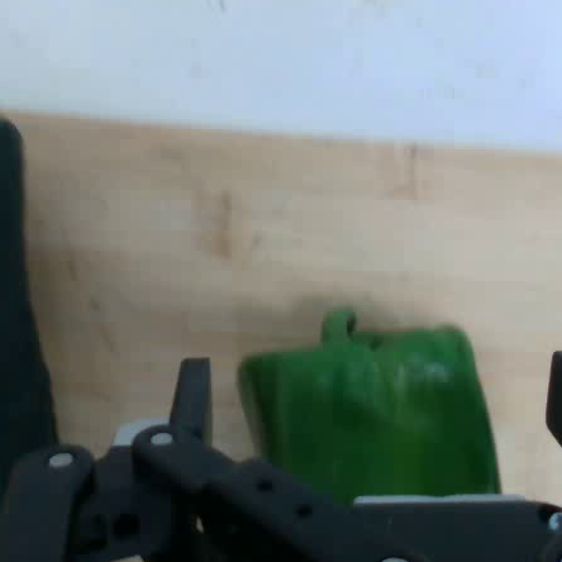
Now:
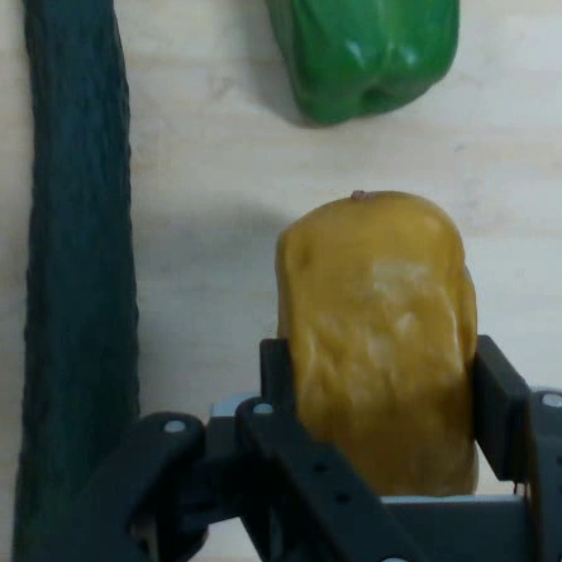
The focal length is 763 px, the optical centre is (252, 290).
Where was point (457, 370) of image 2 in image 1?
out of view
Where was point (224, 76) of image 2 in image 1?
hidden
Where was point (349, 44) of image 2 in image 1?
hidden
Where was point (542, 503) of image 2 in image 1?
on the gripper
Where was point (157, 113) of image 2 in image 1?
hidden
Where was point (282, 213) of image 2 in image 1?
out of view
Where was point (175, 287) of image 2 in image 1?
out of view
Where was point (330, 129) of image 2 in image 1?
hidden
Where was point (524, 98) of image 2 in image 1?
out of view
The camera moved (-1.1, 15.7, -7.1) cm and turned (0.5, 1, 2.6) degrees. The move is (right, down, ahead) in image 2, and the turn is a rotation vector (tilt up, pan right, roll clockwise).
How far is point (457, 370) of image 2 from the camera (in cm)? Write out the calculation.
Same point in image 1: out of view, so can't triangulate
Depth by eye ≈ 17.9 cm
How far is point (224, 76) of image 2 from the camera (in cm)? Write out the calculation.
Same point in image 1: hidden, so can't triangulate
Depth by eye ≈ 32.2 cm
